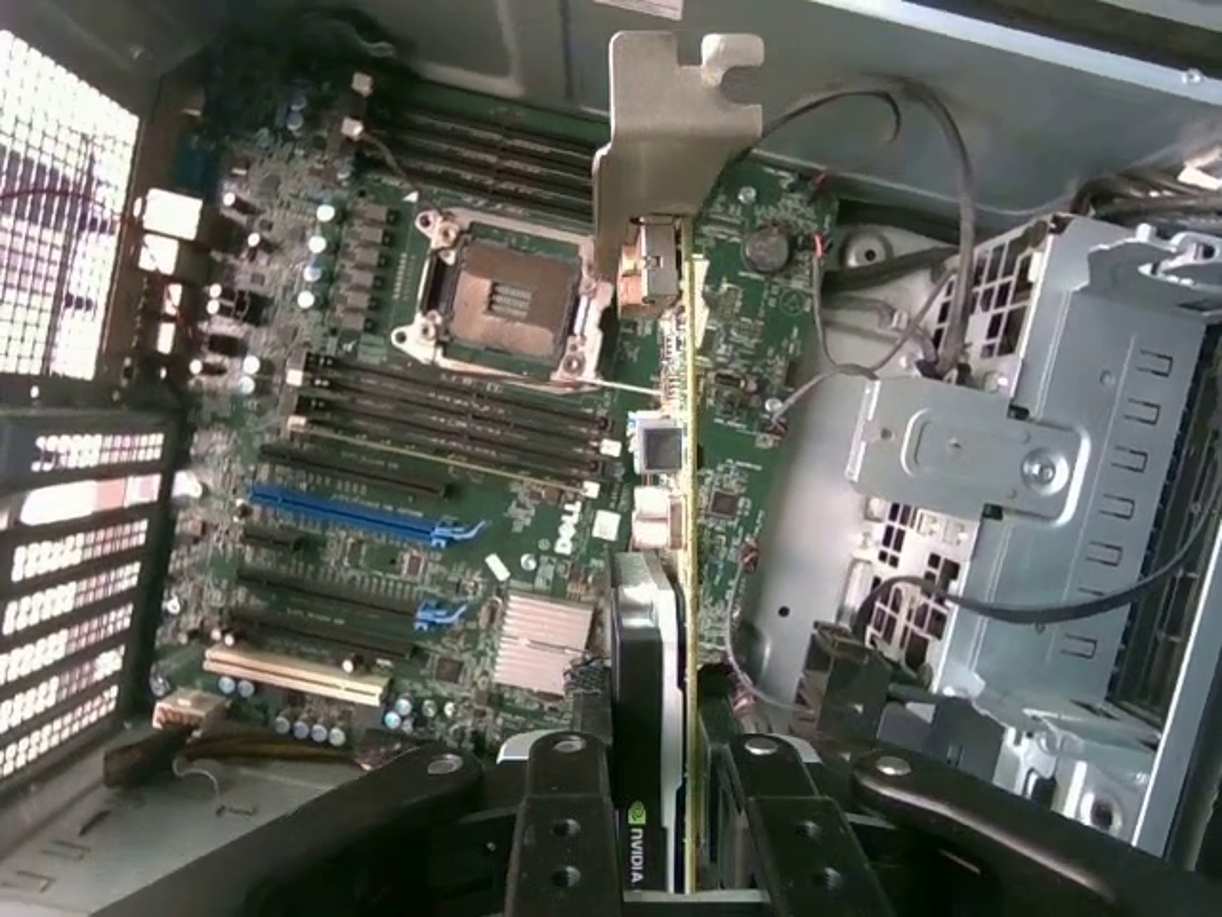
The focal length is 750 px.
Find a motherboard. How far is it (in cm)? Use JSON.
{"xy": [434, 444], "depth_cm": 36.1}
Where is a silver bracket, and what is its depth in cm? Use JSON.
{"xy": [940, 447], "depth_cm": 28.8}
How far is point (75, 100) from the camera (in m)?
0.28
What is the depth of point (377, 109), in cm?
34.8
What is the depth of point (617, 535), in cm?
36.8
